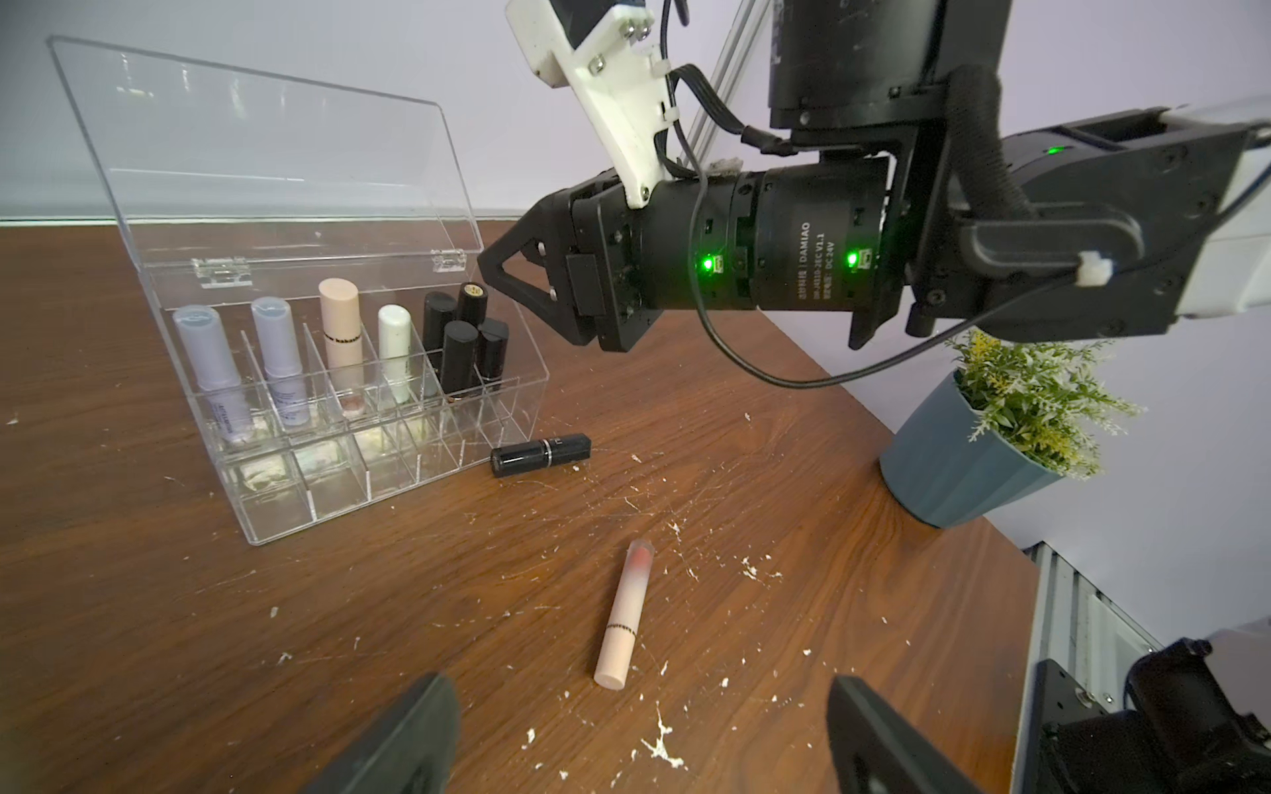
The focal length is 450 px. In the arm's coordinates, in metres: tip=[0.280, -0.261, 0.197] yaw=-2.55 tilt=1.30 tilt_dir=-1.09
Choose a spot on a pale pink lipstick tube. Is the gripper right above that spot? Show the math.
Pale pink lipstick tube: pixel (623, 620)
Where the gripper would land: below the image
Gap right in the image: about 0.052 m
Gap up in the image: about 0.089 m
Image right, in the arm's axes = (cos(yaw), sin(yaw)) = (cos(-2.55), sin(-2.55)) = (-0.830, -0.558)
Image up, in the arm's axes = (-sin(yaw), cos(yaw)) = (0.558, -0.830)
Move = gap right * image right + gap up * image up = 0.052 * (-0.830, -0.558) + 0.089 * (0.558, -0.830) = (0.007, -0.103) m
Goal = tip + move = (0.280, -0.261) + (0.007, -0.103) = (0.287, -0.364) m
Length of the move = sqrt(0.007^2 + (-0.103)^2) = 0.103 m
Lined up (within 0.02 m)? 0.103 >= 0.02, so no
